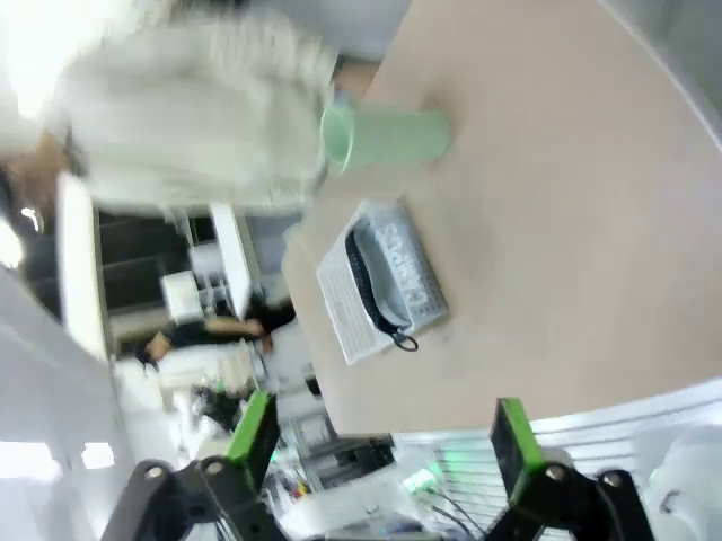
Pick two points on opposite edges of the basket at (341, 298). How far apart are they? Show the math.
Real span ≈ 19.5 cm
Edge pixels: (353, 214), (399, 342)
Span in the image = sqrt((399 - 353)^2 + (342 - 214)^2) = 136 px
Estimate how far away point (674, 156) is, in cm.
26.8
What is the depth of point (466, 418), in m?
0.58
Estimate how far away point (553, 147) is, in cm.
37.3
